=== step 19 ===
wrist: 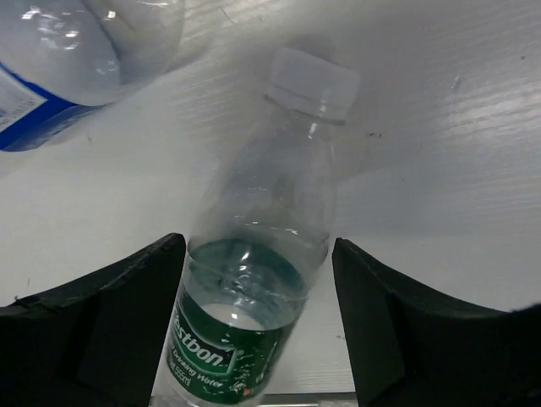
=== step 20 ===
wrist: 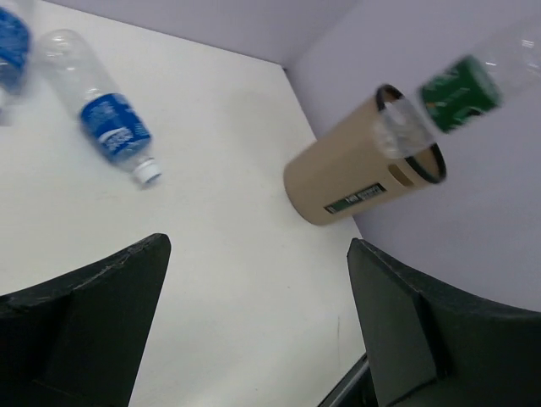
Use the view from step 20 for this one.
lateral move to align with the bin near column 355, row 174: right 0.148 m
